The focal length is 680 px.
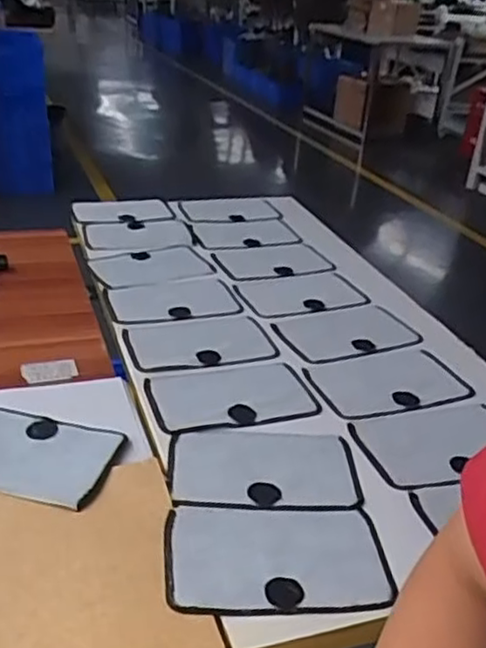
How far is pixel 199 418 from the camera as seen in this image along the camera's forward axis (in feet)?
2.793

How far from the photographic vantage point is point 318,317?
1124mm

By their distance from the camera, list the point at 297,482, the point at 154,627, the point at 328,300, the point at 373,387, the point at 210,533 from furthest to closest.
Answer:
the point at 328,300
the point at 373,387
the point at 297,482
the point at 210,533
the point at 154,627

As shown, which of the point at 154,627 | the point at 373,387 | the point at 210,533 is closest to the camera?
the point at 154,627

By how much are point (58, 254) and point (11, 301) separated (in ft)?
0.649

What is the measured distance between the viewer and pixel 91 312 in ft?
3.530

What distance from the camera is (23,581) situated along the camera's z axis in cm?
61.8

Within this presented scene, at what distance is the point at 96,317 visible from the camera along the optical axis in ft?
3.501

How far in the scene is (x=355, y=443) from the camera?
2.712ft

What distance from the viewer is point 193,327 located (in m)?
1.053

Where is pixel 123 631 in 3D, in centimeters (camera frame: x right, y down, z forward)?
(-10.6, 27.2, 57.7)

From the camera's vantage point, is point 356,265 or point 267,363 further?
point 356,265

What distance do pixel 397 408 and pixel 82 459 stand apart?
41.9 cm

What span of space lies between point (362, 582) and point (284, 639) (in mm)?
100

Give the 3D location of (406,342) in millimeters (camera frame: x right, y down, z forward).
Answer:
(253, 30, 1054)

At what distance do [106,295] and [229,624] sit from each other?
0.669 m

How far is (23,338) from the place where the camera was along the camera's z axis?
0.993 metres

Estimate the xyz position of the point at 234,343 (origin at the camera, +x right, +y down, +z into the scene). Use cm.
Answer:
(-1.3, 3.0, 101.8)

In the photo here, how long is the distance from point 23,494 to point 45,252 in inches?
24.69

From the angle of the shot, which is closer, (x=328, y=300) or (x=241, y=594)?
(x=241, y=594)

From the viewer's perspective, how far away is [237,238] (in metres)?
1.380

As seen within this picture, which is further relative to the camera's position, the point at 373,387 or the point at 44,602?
the point at 373,387

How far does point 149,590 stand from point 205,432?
249mm
